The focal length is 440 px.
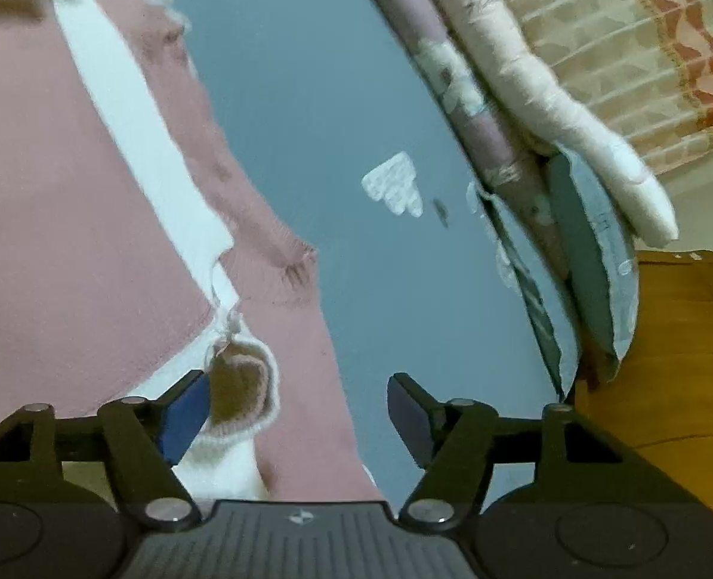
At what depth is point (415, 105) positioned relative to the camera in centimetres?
61.8

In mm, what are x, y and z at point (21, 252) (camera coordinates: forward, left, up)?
(134, 126, 13)

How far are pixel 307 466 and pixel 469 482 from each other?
174 mm

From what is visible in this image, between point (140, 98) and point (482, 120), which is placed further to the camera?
point (482, 120)

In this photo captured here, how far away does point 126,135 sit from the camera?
0.183 metres

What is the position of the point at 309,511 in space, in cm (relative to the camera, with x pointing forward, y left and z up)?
(5.7, 0.6, -3.1)

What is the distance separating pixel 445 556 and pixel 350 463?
21.5 centimetres

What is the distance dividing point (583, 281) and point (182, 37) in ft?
2.455

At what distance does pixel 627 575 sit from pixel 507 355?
0.575 metres

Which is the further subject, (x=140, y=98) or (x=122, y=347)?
(x=140, y=98)

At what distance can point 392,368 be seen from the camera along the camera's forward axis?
0.342 meters

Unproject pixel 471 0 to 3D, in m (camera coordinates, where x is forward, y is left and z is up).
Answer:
(0.653, -0.220, 0.504)

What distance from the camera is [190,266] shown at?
0.640ft

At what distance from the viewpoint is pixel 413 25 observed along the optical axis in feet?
2.257

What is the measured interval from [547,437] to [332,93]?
40.3 cm

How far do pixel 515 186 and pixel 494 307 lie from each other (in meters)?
0.283

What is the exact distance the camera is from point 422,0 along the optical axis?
67.7cm

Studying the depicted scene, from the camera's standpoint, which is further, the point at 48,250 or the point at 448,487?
the point at 48,250

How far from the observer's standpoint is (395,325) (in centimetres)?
36.5

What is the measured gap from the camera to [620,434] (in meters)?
0.637

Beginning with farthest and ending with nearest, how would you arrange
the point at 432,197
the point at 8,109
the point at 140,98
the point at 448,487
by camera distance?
1. the point at 432,197
2. the point at 140,98
3. the point at 8,109
4. the point at 448,487

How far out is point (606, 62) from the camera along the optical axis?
1569mm

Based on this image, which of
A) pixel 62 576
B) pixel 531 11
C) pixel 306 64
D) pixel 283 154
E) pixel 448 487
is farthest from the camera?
pixel 531 11
